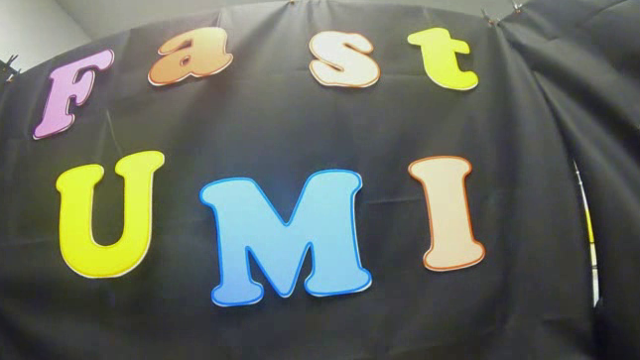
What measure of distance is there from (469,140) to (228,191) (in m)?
0.58

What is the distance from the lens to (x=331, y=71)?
751 mm

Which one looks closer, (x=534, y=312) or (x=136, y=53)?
(x=534, y=312)

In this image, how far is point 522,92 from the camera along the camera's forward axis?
738 millimetres

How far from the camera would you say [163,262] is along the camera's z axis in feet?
1.89

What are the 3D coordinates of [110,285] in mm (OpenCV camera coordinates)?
(-462, 229, 543)

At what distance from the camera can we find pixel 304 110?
71.0cm

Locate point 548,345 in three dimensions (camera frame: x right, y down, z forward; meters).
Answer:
(0.577, 0.419, 0.526)

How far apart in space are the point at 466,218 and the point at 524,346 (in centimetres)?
39.6

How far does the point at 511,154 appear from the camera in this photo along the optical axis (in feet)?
2.32

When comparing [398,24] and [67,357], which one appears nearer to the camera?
[67,357]

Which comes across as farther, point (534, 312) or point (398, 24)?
point (398, 24)

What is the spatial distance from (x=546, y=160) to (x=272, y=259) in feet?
2.37

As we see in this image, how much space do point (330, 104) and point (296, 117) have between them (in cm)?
9.0

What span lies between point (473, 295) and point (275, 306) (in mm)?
445

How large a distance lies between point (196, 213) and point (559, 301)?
877mm

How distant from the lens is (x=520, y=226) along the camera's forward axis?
65.4 centimetres

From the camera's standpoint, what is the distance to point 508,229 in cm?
66.1

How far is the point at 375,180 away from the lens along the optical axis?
2.215ft

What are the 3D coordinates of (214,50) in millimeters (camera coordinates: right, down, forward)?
(-268, -405, 743)

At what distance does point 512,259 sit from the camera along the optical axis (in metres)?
0.64
